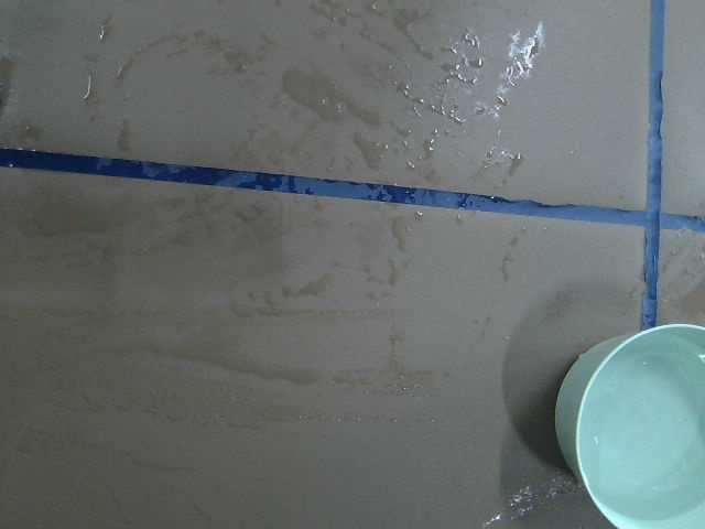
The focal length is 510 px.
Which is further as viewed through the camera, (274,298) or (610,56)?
(610,56)

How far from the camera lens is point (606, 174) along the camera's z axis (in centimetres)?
32.2

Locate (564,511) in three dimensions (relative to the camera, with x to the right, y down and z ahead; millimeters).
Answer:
(129, 149, 311)

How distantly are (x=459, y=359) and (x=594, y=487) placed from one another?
10.7cm

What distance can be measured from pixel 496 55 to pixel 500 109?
0.03 m

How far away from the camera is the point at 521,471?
309 mm

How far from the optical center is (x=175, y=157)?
291 mm

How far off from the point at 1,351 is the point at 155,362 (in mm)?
81

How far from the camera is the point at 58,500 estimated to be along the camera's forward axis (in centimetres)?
27.6

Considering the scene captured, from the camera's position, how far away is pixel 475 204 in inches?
12.26

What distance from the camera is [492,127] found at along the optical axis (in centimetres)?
31.5

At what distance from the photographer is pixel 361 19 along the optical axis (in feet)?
1.01

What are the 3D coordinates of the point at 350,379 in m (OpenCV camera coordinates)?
(-0.001, 0.065, 0.298)

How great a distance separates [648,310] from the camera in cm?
32.3

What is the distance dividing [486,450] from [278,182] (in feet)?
0.66

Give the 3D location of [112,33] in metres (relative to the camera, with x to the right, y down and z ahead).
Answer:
(-0.136, -0.132, 0.289)

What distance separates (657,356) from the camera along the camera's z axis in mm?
309

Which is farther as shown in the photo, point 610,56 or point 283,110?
point 610,56

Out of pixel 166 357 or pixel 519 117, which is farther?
pixel 519 117

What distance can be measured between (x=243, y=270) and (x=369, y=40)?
0.16 metres

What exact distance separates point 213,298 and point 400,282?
0.356 feet
